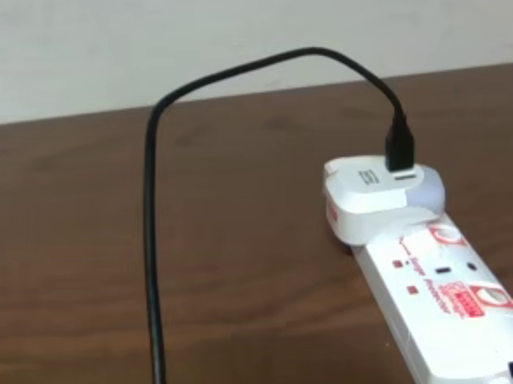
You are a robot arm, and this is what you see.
> How wide is the white adapter at [383, 201], for grasping purposes? Give it in millimetres. Just the number.
50
> How long does the white adapter at [383, 201] measure from end to end? Give it in millimetres. Just the number.
70
> Distance of the white adapter at [383, 201] from the lens? Give it in millimetres. Just the number.
333
